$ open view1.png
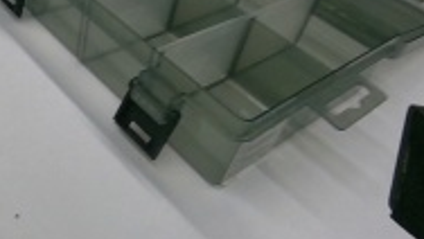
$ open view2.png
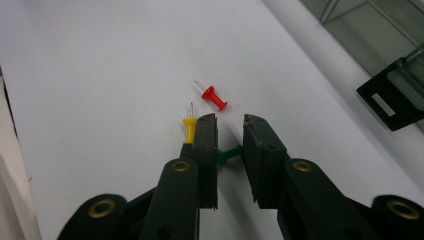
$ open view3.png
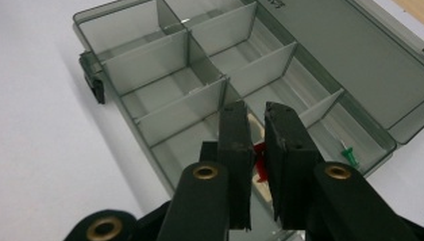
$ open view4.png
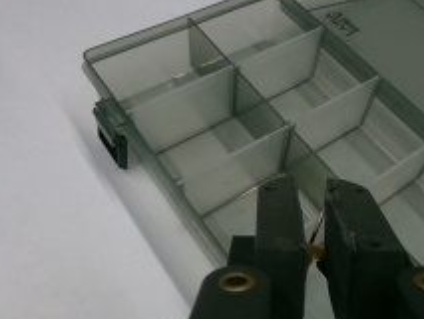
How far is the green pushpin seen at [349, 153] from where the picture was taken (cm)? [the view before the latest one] Roughly 20.7 cm.
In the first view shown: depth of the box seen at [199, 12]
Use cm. Roughly 26.6 cm.
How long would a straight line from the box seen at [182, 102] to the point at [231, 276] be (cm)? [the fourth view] Roughly 17.2 cm.
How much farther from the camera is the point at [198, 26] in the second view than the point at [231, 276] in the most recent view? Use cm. 7.1 cm.
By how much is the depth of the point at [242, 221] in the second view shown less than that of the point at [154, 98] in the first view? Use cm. 9.9 cm.
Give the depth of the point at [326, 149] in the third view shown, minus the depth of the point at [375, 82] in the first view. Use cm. -9.6 cm.
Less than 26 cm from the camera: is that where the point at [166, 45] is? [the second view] Yes.
